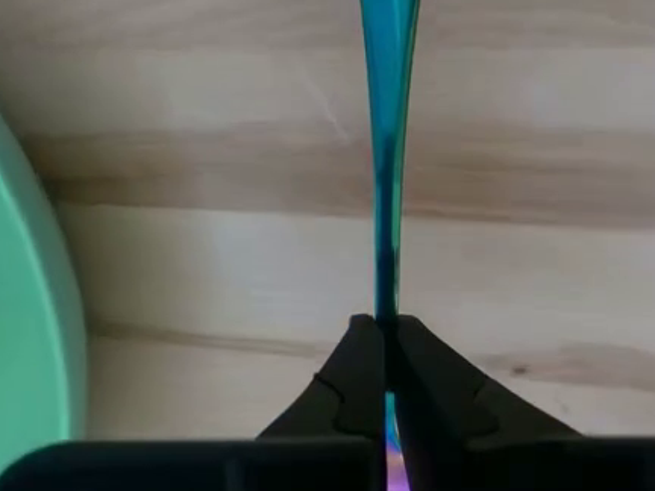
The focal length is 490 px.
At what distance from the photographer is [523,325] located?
0.142 m

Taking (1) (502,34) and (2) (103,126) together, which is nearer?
(1) (502,34)

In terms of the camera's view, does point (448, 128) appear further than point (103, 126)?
No

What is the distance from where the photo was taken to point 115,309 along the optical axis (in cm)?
17.4

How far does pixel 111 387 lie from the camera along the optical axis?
0.182 meters

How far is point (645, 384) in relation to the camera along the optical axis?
0.449ft

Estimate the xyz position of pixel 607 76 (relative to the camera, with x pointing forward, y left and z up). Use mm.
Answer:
(122, -71, 43)

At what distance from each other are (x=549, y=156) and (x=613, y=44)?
1.20 inches

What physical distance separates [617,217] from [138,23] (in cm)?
14.8

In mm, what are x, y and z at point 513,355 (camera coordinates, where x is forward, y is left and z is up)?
(144, -56, -33)

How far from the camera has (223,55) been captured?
14.5 cm

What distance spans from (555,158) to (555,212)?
0.015 m

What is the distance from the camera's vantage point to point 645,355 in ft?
0.443

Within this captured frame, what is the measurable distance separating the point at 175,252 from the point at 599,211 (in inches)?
5.06

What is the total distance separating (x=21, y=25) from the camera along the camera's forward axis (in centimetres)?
15.8

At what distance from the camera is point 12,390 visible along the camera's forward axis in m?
0.180
